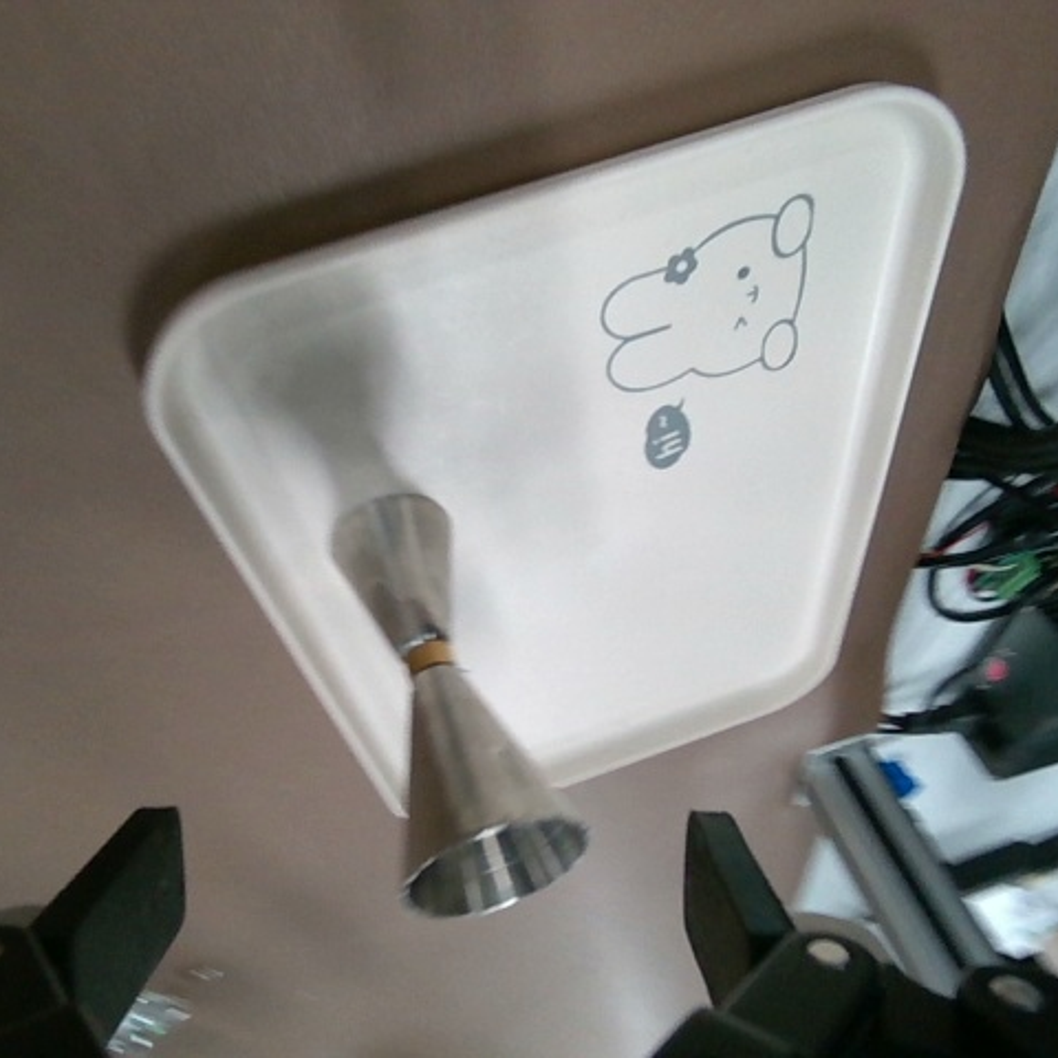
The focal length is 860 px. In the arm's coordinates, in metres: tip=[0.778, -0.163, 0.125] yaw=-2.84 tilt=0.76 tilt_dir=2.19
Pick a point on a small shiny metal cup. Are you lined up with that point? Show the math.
Small shiny metal cup: pixel (448, 739)
Spot straight below the gripper: (326, 457)
Offset right in the picture ≈ 0.011 m
Offset up in the picture ≈ -0.020 m
Picture right, in the arm's axes = (cos(yaw), sin(yaw)) = (cos(-2.84), sin(-2.84)) = (-0.955, -0.297)
Picture up, in the arm's axes = (-sin(yaw), cos(yaw)) = (0.297, -0.955)
Move = offset right × picture right + offset up × picture up = 0.011 × (-0.955, -0.297) + (-0.020) × (0.297, -0.955) = (-0.016, 0.016) m
New position = tip + move = (0.778, -0.163) + (-0.016, 0.016) = (0.762, -0.147) m
Distance to move = √((-0.016)² + 0.016²) = 0.023 m
Lined up (within 0.02 m)? 0.023 ≥ 0.02, so no
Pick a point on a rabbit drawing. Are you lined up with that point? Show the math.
Rabbit drawing: pixel (719, 305)
Spot straight below the gripper: (326, 457)
Offset right in the picture ≈ 0.118 m
Offset up in the picture ≈ 0.030 m
Picture right, in the arm's axes = (cos(yaw), sin(yaw)) = (cos(-2.84), sin(-2.84)) = (-0.955, -0.297)
Picture up, in the arm's axes = (-sin(yaw), cos(yaw)) = (0.297, -0.955)
Move = offset right × picture right + offset up × picture up = 0.118 × (-0.955, -0.297) + 0.030 × (0.297, -0.955) = (-0.104, -0.064) m
New position = tip + move = (0.778, -0.163) + (-0.104, -0.064) = (0.674, -0.227) m
Distance to move = √((-0.104)² + (-0.064)²) = 0.122 m
Lined up (within 0.02 m)? 0.122 ≥ 0.02, so no
